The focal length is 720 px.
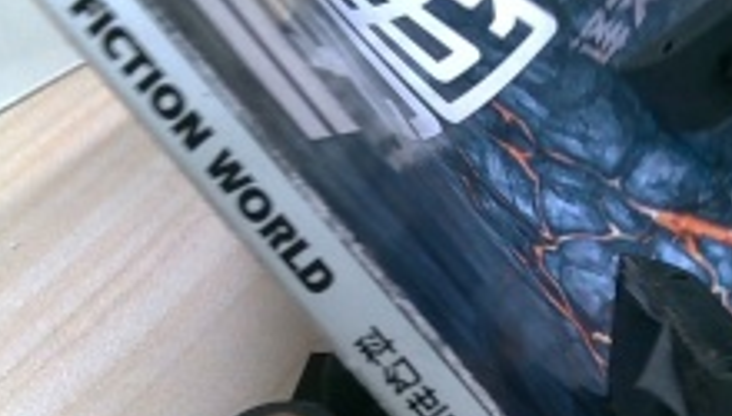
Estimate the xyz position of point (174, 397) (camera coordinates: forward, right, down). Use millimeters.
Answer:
(145, -37, 38)

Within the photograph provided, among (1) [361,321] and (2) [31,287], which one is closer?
(1) [361,321]

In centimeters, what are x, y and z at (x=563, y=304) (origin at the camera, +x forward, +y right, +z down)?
(13.9, 3.9, 1.9)

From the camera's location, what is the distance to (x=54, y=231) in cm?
16.4

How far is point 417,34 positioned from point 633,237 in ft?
0.232

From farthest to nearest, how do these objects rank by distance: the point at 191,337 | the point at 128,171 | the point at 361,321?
1. the point at 128,171
2. the point at 191,337
3. the point at 361,321

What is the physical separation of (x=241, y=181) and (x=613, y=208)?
0.112 metres

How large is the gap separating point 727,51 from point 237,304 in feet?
0.387

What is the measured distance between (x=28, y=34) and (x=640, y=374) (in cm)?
16.7

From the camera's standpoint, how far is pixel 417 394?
0.224 feet

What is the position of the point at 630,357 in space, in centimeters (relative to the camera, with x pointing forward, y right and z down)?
(9.1, 3.5, 2.0)

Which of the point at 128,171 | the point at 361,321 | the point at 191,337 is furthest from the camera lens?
the point at 128,171

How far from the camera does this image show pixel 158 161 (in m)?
0.174

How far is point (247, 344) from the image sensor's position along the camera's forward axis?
151mm

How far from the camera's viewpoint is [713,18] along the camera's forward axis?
150 millimetres

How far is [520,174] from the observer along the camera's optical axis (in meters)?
0.163

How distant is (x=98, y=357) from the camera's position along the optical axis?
149 millimetres

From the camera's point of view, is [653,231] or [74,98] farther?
[74,98]

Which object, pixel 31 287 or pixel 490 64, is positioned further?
pixel 490 64

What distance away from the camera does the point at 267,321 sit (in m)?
0.154

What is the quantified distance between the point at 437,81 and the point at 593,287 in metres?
0.061

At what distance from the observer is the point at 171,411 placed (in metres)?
0.144

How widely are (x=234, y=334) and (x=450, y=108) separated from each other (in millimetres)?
70
